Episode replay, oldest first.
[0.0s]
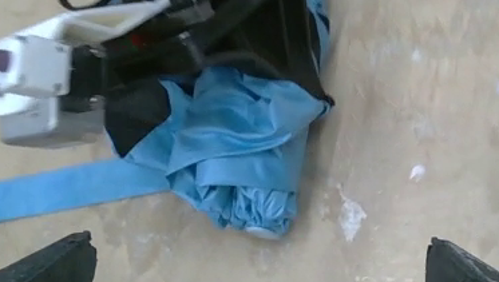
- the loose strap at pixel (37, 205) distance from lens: 41.0 cm
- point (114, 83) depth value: 28.2 cm
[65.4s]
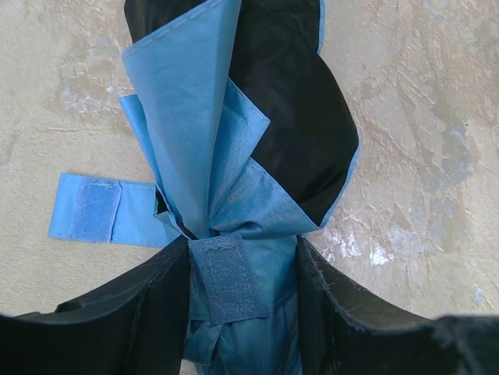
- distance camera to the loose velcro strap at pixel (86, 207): 16.3 cm
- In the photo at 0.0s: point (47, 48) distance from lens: 20.3 cm
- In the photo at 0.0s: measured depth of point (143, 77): 28.1 cm
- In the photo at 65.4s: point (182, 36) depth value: 9.4 cm
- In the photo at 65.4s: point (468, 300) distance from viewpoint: 16.3 cm
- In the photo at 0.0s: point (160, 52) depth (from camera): 25.5 cm
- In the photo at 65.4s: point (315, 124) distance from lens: 11.5 cm
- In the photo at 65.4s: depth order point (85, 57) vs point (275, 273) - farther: Point (85, 57)
